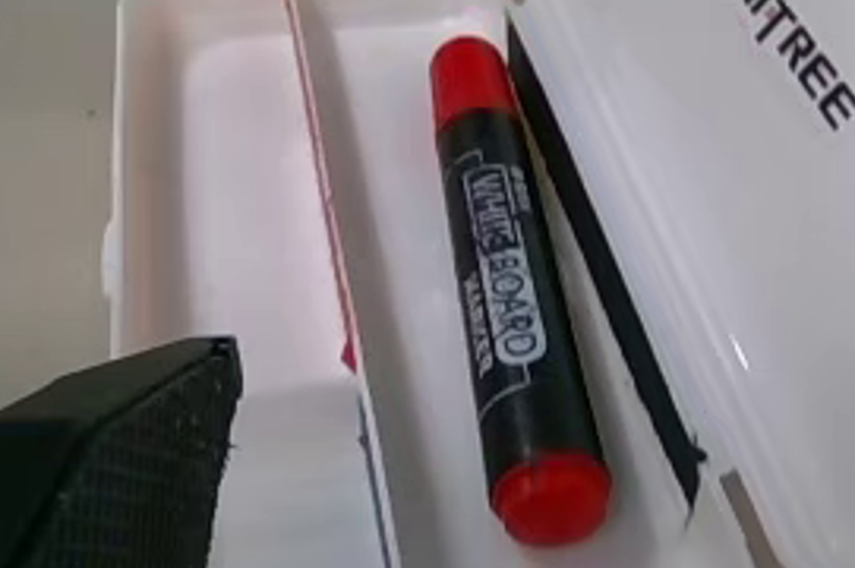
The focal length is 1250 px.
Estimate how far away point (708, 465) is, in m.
0.16
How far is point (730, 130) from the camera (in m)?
0.18
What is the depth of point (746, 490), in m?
0.17
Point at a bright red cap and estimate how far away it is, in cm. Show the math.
Location: (553, 503)
Opposite edges: (493, 500), (607, 500)
Size in the image = 607 - 493 = 114 px
Real size ≈ 1.5 cm
Depth = focal length · real size / size in the image = 1250 · 1.5 / 114 = 16.4 cm
